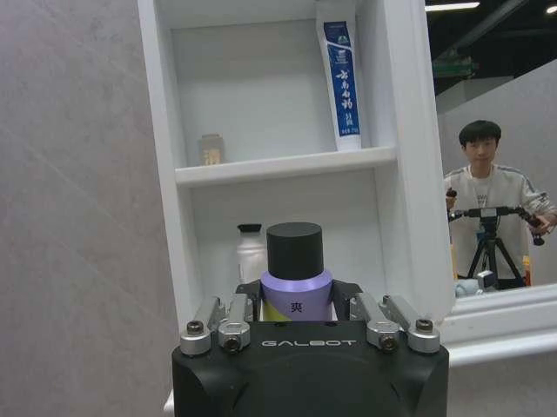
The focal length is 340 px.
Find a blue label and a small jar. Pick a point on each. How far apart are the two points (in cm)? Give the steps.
Blue label: at (339, 75), depth: about 45.1 cm
Small jar: at (210, 150), depth: about 43.0 cm
Offset across the image: about 19.6 cm
Depth offset = 45.1 - 43.0 = 2.1 cm
Straight-line distance = sqrt(offset across the image^2 + depth offset^2) = sqrt(19.6^2 + 2.1^2) = 19.7 cm
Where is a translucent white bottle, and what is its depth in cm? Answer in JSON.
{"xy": [251, 253], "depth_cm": 43.1}
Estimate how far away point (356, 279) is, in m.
0.508
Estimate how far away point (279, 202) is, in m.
0.499
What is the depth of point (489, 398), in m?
0.532
